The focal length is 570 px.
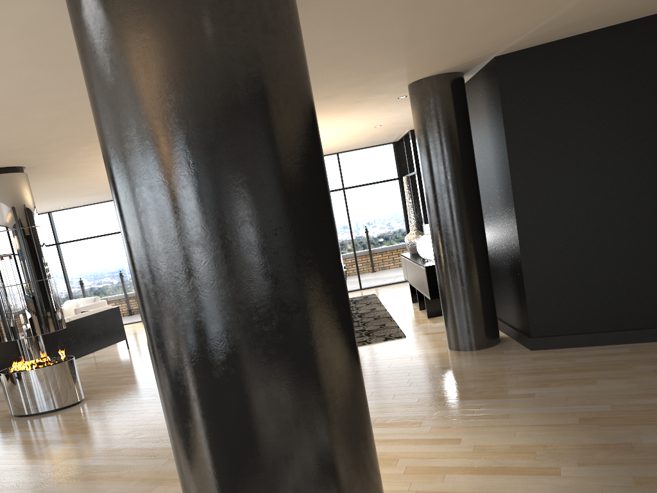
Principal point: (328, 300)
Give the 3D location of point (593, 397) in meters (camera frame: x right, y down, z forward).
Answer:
(1.93, 0.70, 4.12)

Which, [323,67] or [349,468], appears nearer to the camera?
[349,468]

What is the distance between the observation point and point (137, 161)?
2041 millimetres

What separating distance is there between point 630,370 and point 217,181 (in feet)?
12.6

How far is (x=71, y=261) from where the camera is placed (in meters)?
12.5

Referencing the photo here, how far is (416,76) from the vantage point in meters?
5.31

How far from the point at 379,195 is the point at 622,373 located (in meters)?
7.32

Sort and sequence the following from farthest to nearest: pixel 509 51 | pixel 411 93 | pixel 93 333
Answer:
pixel 93 333
pixel 411 93
pixel 509 51

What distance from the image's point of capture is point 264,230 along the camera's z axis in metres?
2.14

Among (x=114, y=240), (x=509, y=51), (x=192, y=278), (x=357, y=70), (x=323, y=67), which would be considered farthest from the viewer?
(x=114, y=240)

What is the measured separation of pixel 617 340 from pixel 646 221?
1090mm

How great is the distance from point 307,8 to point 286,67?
1099mm

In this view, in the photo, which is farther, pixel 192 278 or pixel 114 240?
pixel 114 240

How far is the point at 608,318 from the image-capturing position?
5.17 meters

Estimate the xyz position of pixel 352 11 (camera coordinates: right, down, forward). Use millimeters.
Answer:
(137, -1647, 3231)

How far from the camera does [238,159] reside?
208 centimetres

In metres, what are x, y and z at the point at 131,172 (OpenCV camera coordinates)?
(-0.72, -0.46, 2.06)

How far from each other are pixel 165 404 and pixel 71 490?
2.47m

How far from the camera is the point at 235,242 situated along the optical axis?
2098 mm

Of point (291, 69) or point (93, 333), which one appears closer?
point (291, 69)

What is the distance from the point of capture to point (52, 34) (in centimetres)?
278

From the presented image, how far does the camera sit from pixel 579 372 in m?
4.65

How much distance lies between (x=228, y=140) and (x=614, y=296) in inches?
169
